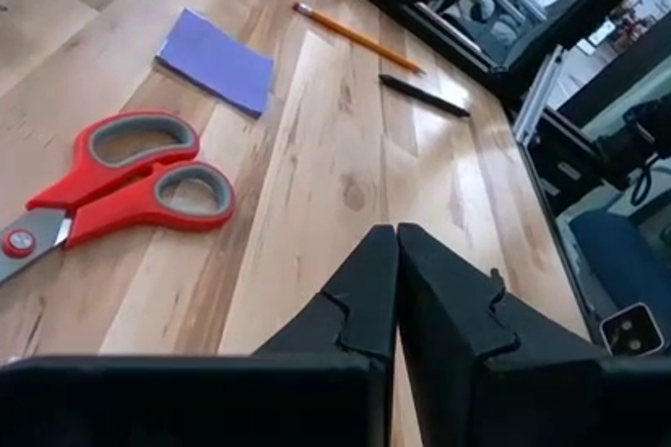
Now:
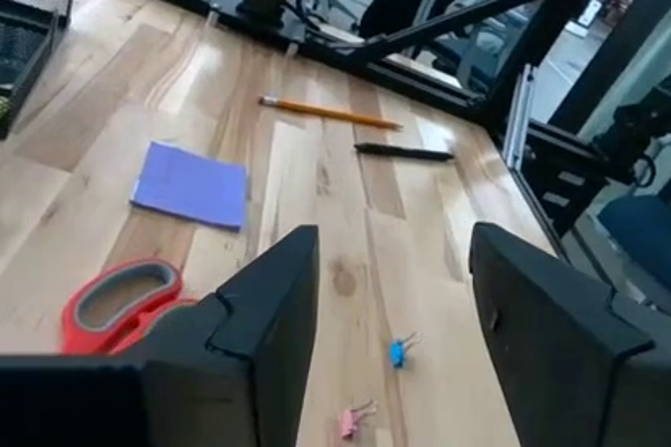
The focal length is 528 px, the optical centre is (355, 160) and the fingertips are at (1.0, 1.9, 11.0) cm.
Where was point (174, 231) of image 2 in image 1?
[196, 99]
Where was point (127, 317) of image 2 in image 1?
[142, 162]
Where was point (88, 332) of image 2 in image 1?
[101, 165]
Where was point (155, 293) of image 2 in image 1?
[172, 148]
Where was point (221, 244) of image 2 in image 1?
[240, 126]
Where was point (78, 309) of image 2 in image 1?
[93, 141]
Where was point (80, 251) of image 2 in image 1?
[99, 87]
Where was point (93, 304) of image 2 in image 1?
[108, 141]
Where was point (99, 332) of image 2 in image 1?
[112, 168]
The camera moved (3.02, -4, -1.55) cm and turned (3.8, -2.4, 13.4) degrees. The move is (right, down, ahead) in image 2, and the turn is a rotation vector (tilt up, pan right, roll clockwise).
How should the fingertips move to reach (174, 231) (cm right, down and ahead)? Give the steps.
In image 1: (196, 99)
Lens distortion: small
Without the rotation = (196, 99) rotated by (-3.8, 2.4, -13.4) degrees = (215, 170)
Shift in y = 170 - 231 = -61 px
Pixels from centre = 170 - 160 = 10 px
Depth = (focal length * move down - pixels from centre * move ahead) / shift = (528 * (-4) - 10 * (-1.55)) / (-61) = (-2112 - (-15.5)) / (-61) = -2096.5 / (-61) = 34.4 cm
Right of the camera = (x - centre x) * depth / focal length = (174 - 355) * 34.4 / 528 = -11.8 cm
Down from the camera = (y - centre y) * depth / focal length = (231 - 160) * 34.4 / 528 = 4.6 cm
Offset = (right, down, depth) - fingertips = (-11.8, 4.6, 34.4) - (1.0, 1.9, 11.0) = (-12.8, 2.7, 23.4) cm
Would the fingertips close on that exact spot? no
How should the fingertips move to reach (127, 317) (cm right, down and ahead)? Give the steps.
In image 1: (142, 162)
Lens distortion: small
Without the rotation = (142, 162) rotated by (-3.8, 2.4, -13.4) degrees = (176, 243)
Shift in y = 243 - 317 = -74 px
Pixels from centre = 243 - 160 = 83 px
Depth = (focal length * move down - pixels from centre * move ahead) / shift = (528 * (-4) - 83 * (-1.55)) / (-74) = (-2112 - (-128.65)) / (-74) = -1983.35 / (-74) = 26.8 cm
Right of the camera: about -11.7 cm
Down from the camera: about 8.1 cm
Offset = (right, down, depth) - fingertips = (-11.7, 8.1, 26.8) - (1.0, 1.9, 11.0) = (-12.7, 6.2, 15.8) cm
Would the fingertips close on that exact spot? no
